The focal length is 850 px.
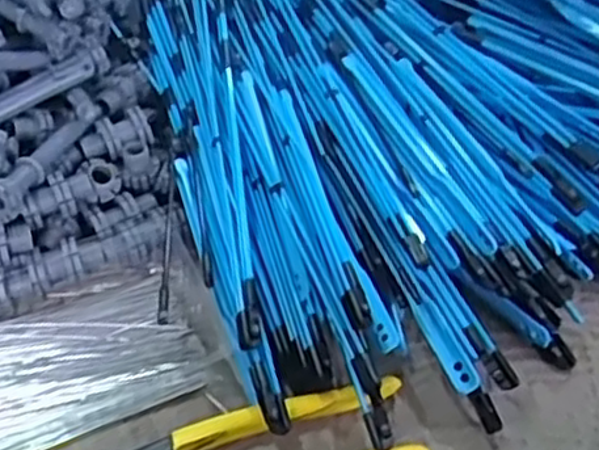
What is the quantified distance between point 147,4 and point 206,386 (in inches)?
9.99

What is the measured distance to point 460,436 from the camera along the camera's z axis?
0.388 metres

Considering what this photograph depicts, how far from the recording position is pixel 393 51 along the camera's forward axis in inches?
18.64

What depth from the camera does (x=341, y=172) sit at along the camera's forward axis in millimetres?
437

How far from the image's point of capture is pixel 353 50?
47.6 centimetres

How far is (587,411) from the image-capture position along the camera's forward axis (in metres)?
0.396

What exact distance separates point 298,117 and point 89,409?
0.184 m

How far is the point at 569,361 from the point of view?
40.7cm

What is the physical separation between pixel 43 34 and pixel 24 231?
123mm

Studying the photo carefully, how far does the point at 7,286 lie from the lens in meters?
0.423

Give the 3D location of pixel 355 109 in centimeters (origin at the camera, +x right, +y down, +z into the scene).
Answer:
(3.0, -6.2, 45.3)

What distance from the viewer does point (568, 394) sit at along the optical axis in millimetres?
402

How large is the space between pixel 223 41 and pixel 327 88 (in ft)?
0.231

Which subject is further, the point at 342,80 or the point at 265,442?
the point at 342,80

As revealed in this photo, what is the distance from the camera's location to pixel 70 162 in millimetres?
459

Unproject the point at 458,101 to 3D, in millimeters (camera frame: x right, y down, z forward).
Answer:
(84, -66, 449)

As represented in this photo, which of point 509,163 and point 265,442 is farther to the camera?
point 509,163

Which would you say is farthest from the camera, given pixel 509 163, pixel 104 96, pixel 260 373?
pixel 104 96

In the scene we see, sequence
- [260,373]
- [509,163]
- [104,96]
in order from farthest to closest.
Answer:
[104,96] → [509,163] → [260,373]

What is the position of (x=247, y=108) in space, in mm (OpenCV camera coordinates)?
(-28, -63, 457)

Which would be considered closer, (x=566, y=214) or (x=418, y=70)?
(x=566, y=214)

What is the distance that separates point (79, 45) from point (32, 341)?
0.170 meters
